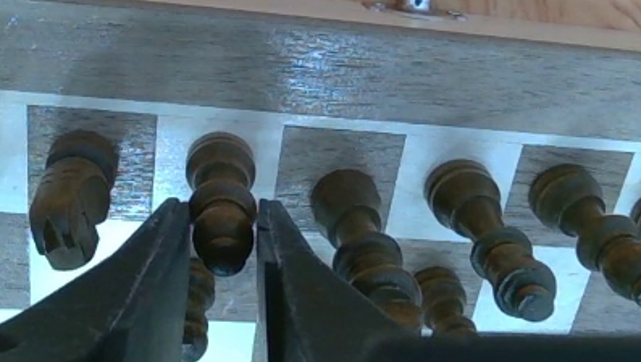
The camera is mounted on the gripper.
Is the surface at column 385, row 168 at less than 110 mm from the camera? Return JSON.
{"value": false}
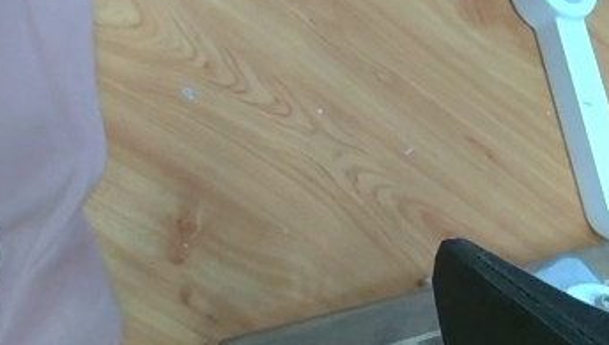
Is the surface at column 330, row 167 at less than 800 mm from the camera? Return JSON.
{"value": true}
